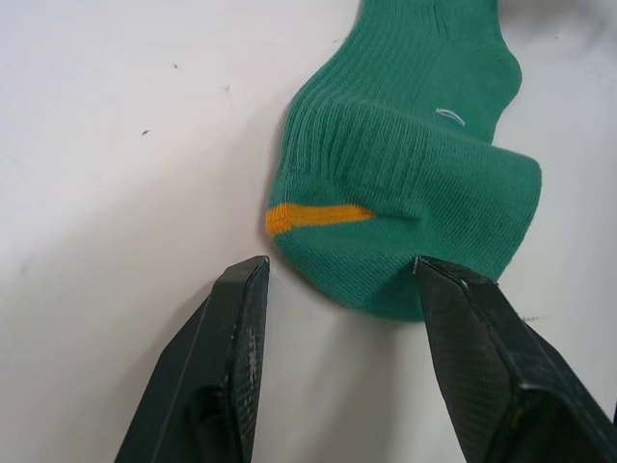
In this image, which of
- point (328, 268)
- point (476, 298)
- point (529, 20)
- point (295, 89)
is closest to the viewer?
point (476, 298)

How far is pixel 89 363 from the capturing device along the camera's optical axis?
0.260 feet

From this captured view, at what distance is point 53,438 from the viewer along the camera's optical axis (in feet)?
0.24

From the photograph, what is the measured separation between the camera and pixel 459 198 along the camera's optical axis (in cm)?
11.1

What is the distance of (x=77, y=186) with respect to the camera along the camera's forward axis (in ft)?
0.30

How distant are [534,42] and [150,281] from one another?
0.25 m

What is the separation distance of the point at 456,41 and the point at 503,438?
157mm

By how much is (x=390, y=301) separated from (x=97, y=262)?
0.234 feet

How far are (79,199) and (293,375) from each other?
0.219 ft

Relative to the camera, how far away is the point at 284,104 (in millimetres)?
129

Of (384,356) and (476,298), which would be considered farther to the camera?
(384,356)

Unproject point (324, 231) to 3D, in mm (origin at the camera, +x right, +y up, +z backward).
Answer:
(4, 0, -99)

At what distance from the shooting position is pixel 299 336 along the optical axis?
9.7 cm

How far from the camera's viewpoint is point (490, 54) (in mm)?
171

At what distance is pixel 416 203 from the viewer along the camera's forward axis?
0.352 feet

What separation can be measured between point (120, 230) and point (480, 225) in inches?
3.84

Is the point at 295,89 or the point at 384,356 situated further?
the point at 295,89

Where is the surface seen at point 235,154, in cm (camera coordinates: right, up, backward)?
(-2.1, 2.2, -11.3)

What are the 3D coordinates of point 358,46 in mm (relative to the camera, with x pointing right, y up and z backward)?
(19, 66, -139)

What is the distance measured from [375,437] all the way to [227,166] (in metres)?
0.08

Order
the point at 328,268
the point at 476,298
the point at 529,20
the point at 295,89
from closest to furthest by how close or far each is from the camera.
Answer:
the point at 476,298 → the point at 328,268 → the point at 295,89 → the point at 529,20

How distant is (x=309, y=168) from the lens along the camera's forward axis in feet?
0.34
